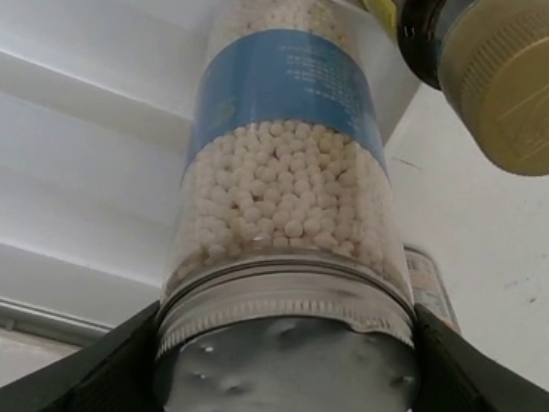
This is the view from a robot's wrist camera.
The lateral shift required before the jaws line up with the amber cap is 4.3 cm right.
